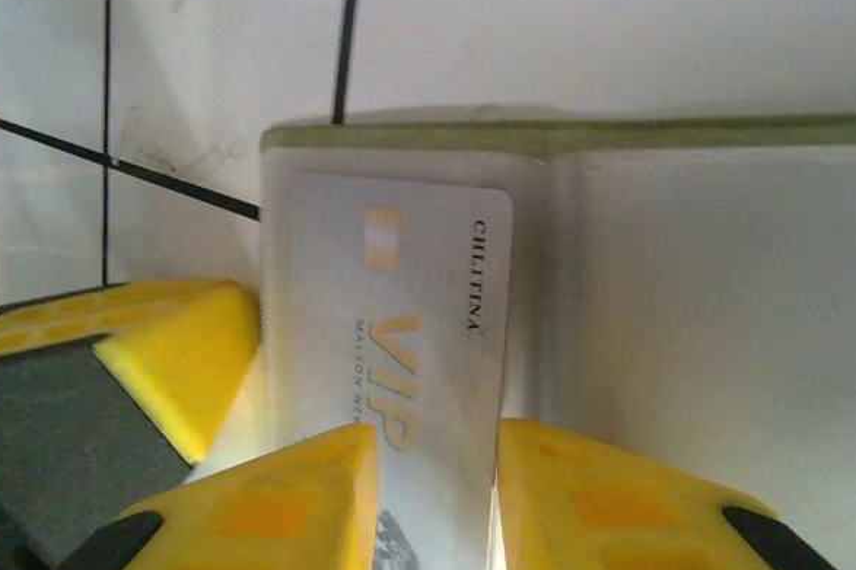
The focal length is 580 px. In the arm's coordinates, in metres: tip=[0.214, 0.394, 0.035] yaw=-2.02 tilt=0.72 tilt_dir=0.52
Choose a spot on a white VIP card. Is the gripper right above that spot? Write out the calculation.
White VIP card: pixel (388, 293)
Spot straight below the gripper: (470, 430)
Error right in the image ~ -0.018 m
Error up in the image ~ 0.023 m
Image right, in the arm's axes = (cos(yaw), sin(yaw)) = (cos(-2.02), sin(-2.02)) = (-0.434, -0.901)
Image up, in the arm's axes = (-sin(yaw), cos(yaw)) = (0.901, -0.434)
Move = error right * image right + error up * image up = -0.018 * (-0.434, -0.901) + 0.023 * (0.901, -0.434) = (0.029, 0.006) m
Target = tip + move = (0.214, 0.394) + (0.029, 0.006) = (0.243, 0.400) m
Distance to move = sqrt(0.029**2 + 0.006**2) = 0.030 m
Lined up (within 0.02 m)? 0.030 >= 0.02, so no
